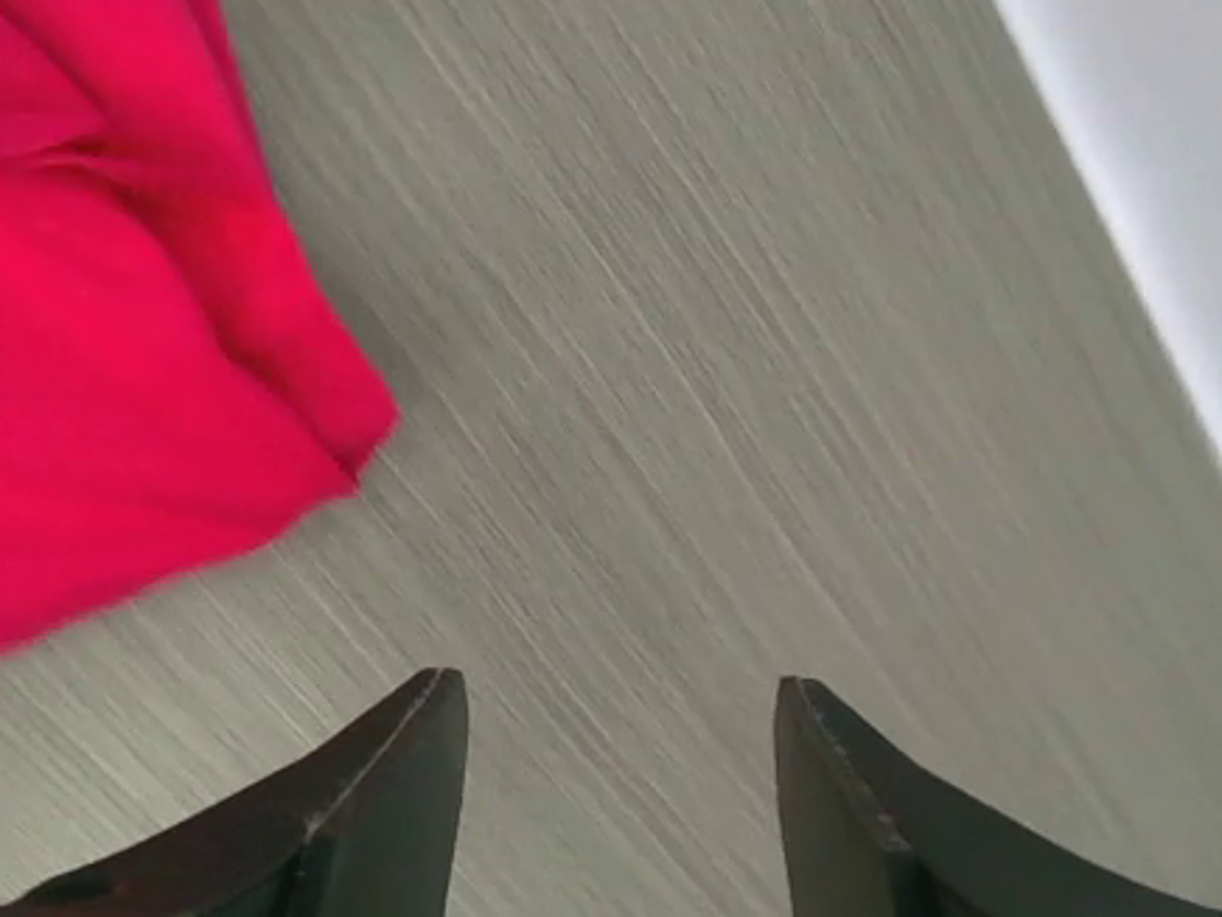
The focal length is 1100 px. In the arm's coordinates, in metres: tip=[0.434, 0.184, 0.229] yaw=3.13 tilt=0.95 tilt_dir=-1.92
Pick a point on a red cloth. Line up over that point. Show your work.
Red cloth: at (49, 374)
Going straight down, the gripper lands at: (341, 627)
Gap right in the picture ≈ -0.079 m
Gap up in the picture ≈ 0.068 m
Picture right, in the arm's axes = (cos(yaw), sin(yaw)) = (cos(3.13), sin(3.13)) = (-1.000, 0.012)
Picture up, in the arm's axes = (-sin(yaw), cos(yaw)) = (-0.012, -1.000)
Move = gap right × picture right + gap up × picture up = -0.079 × (-1.000, 0.012) + 0.068 × (-0.012, -1.000) = (0.078, -0.069) m
New position = tip + move = (0.434, 0.184) + (0.078, -0.069) = (0.512, 0.115) m
Distance to move = √(0.078² + (-0.069)²) = 0.104 m
Lined up before moving (within 0.02 m)? 0.104 ≥ 0.02, so no
